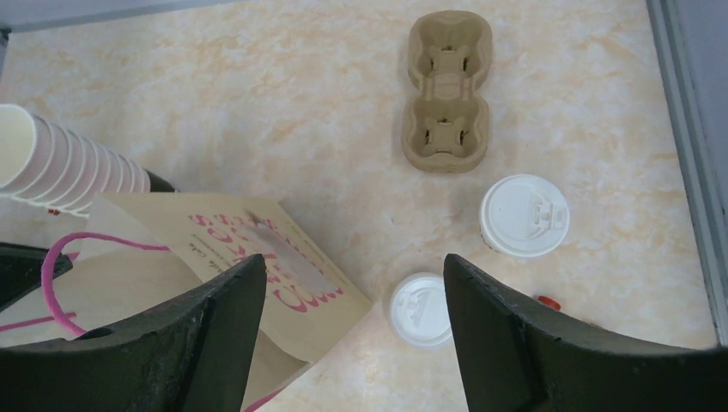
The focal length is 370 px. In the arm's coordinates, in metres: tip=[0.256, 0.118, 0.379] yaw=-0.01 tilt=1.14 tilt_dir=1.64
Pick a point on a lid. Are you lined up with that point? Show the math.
Lid: at (418, 308)
Going straight down, the gripper lands at: (404, 291)
Error right in the picture ≈ 0.016 m
Error up in the picture ≈ -0.020 m
Picture right, in the arm's axes = (cos(yaw), sin(yaw)) = (cos(-0.01), sin(-0.01)) = (1.000, -0.010)
Picture up, in the arm's axes = (-sin(yaw), cos(yaw)) = (0.010, 1.000)
Move = error right × picture right + error up × picture up = 0.016 × (1.000, -0.010) + (-0.020) × (0.010, 1.000) = (0.016, -0.020) m
Target = tip + move = (0.256, 0.118) + (0.016, -0.020) = (0.272, 0.098) m
Distance to move = √(0.016² + (-0.020)²) = 0.026 m
Lined up (within 0.02 m)? 0.026 ≥ 0.02, so no
